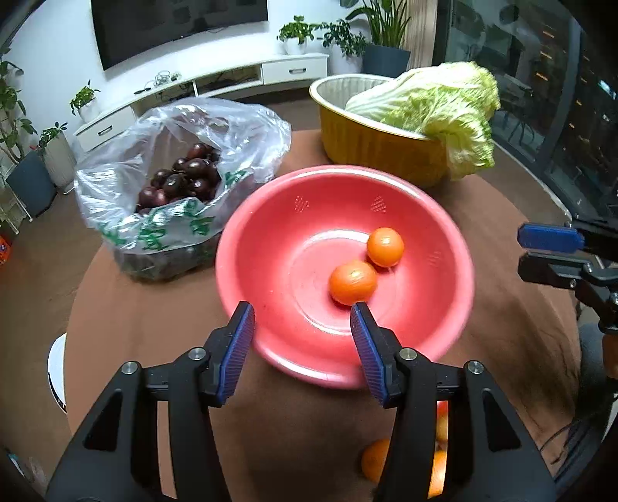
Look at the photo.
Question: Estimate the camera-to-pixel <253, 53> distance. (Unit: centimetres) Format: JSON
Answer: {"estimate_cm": 147.2}

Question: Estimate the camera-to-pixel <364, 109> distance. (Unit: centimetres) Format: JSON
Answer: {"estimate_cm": 25.5}

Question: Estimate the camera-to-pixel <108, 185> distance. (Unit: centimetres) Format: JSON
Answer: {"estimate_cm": 17.0}

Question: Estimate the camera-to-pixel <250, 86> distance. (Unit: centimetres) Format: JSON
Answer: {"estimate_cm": 150.2}

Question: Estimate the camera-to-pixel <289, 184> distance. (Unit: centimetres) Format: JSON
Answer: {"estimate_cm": 21.7}

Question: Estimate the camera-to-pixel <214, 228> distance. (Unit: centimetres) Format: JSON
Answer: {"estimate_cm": 18.3}

